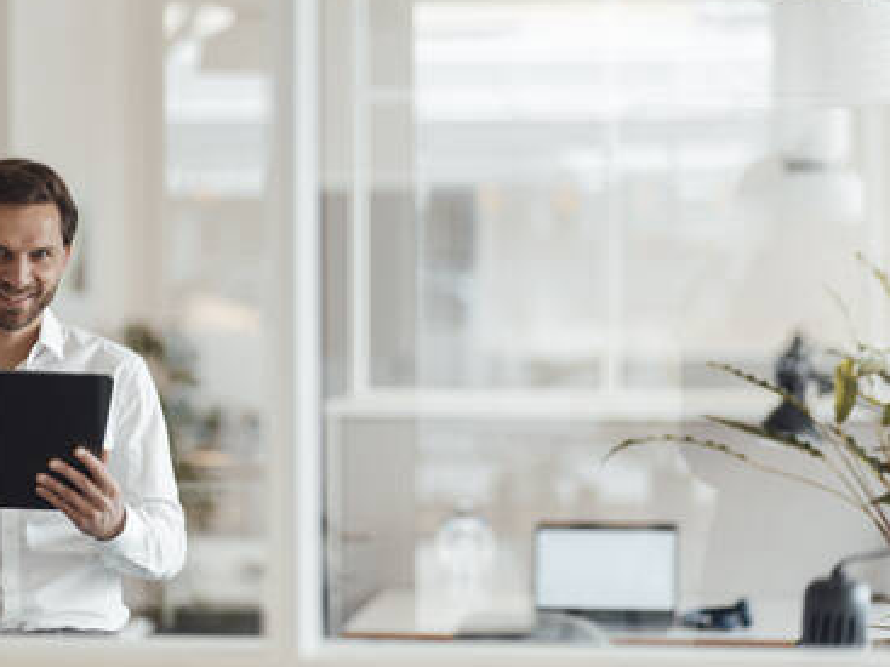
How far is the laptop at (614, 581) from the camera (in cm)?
732.2
